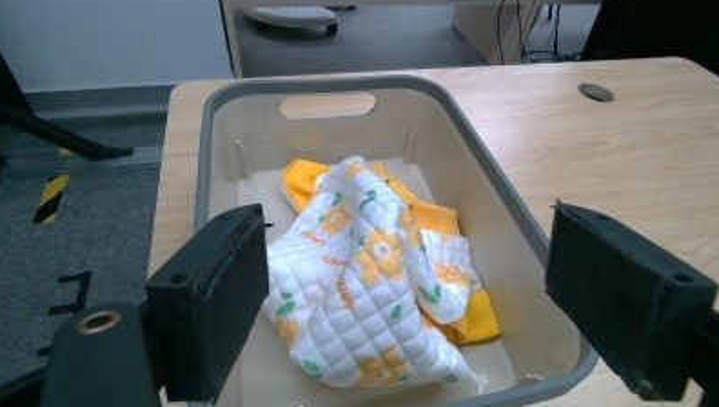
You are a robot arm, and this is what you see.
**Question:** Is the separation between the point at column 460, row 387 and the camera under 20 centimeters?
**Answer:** no

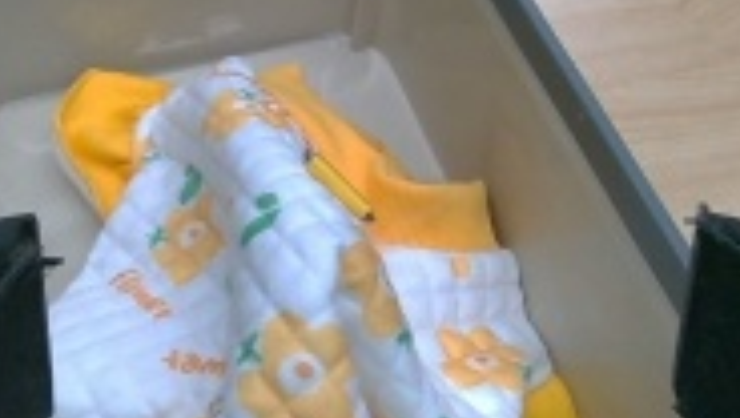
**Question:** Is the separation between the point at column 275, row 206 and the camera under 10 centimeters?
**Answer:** no

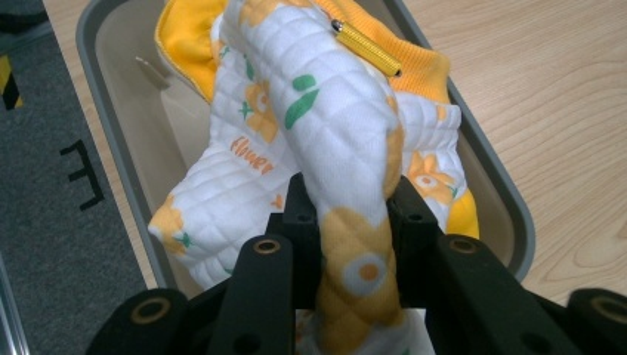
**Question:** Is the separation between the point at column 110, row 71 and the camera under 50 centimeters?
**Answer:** yes

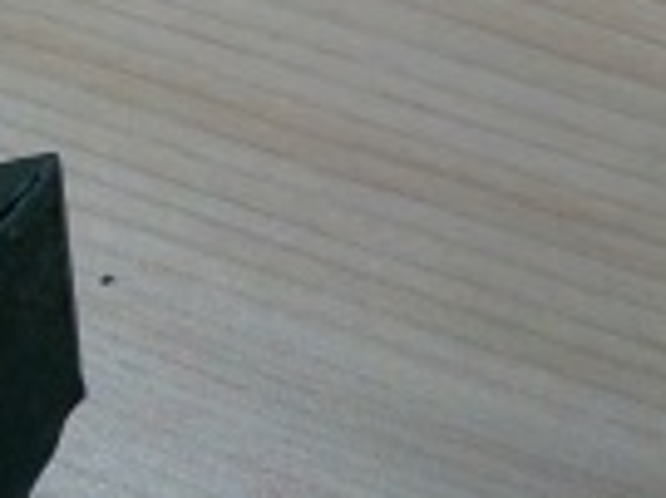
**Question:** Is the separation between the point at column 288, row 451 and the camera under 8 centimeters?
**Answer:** no

